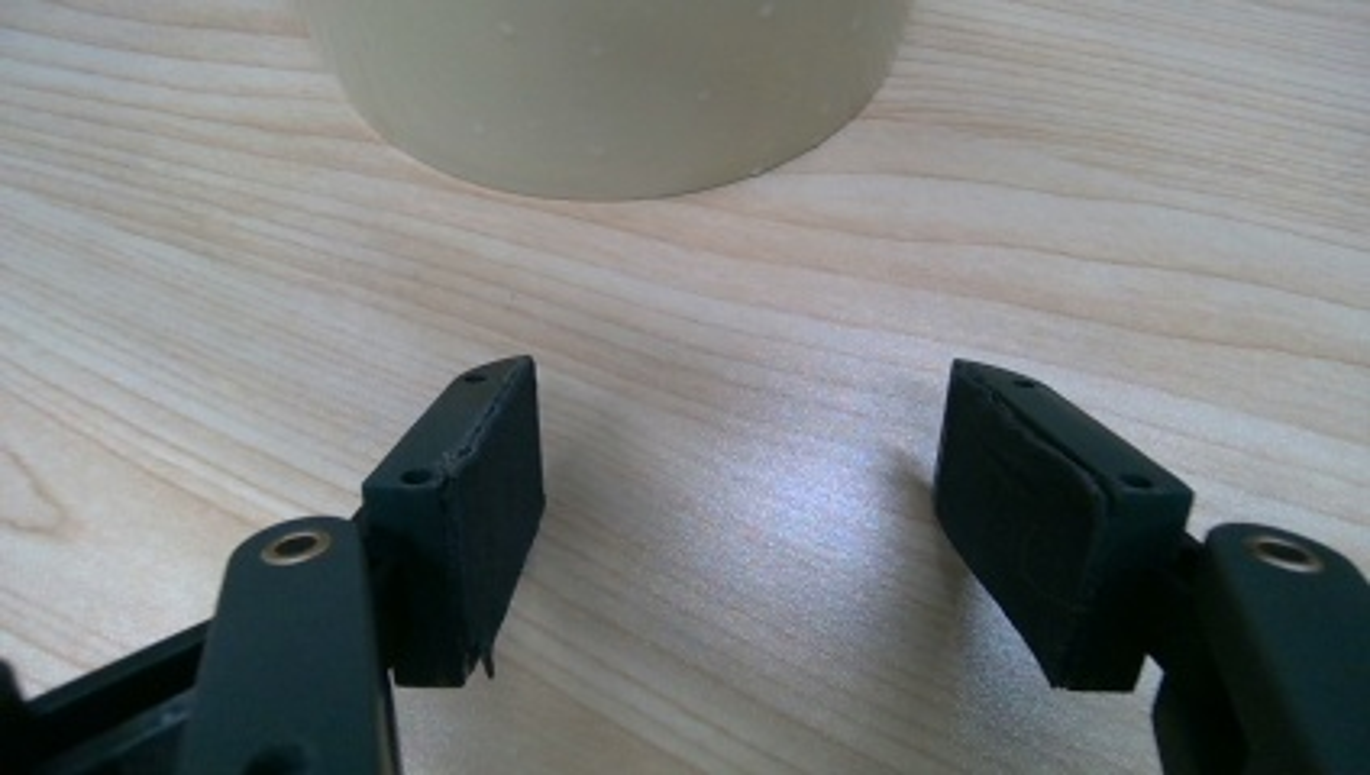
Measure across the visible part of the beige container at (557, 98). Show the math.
Actual size ≈ 10.3 cm
Edges: (353, 100), (867, 100)
Size in pixels = 867 − 353 = 514 px
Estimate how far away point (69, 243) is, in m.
0.130
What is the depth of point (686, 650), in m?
0.096
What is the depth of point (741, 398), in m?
0.115
